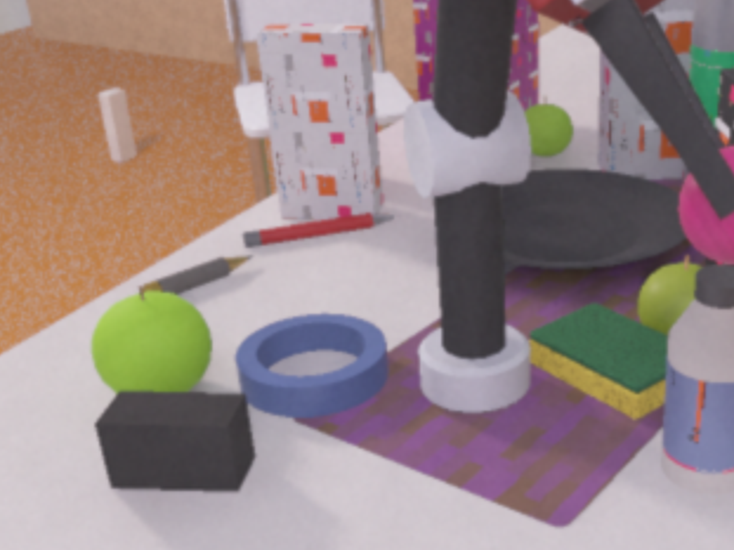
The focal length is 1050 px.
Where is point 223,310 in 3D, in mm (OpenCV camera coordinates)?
(-114, 29, 865)

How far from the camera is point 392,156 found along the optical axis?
1.176 m

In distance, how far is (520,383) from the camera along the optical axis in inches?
27.28

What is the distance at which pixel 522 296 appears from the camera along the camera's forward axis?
2.764 ft

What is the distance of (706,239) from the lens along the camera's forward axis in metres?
0.356

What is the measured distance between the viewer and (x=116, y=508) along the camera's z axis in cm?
63.9

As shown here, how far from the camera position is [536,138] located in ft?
3.654

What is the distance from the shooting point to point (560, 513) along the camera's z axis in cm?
59.0

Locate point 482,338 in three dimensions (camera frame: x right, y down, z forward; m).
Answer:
(0.076, 0.042, 0.682)

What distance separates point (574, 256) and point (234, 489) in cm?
39.0

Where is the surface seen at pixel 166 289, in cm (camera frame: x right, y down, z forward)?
(-16.1, 1.2, 88.3)

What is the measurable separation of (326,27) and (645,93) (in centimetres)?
66.0

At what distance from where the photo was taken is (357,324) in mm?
770

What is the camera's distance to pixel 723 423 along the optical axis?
22.45 inches

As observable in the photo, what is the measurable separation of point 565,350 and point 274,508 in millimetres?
223

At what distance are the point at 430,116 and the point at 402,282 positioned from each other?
28.4cm
